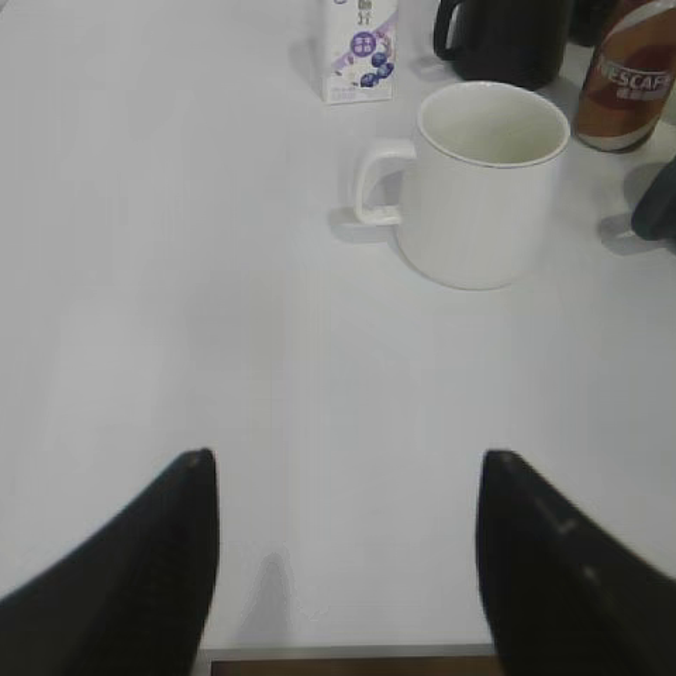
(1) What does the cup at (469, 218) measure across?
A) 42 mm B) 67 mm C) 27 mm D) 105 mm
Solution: D) 105 mm
